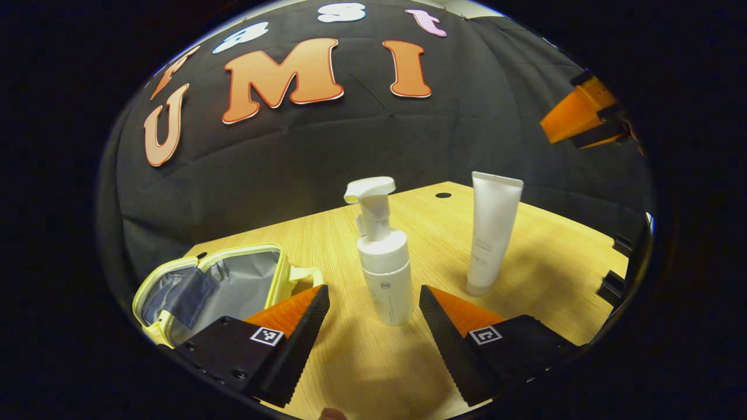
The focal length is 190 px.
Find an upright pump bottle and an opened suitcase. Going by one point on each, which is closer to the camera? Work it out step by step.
Upright pump bottle: at (382, 263), depth: about 13.3 cm
Opened suitcase: at (233, 286), depth: about 27.6 cm
Compare the depths: 13.3 < 27.6
Answer: upright pump bottle
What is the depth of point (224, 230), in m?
0.530
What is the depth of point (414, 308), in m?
0.202
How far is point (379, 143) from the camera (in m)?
0.560
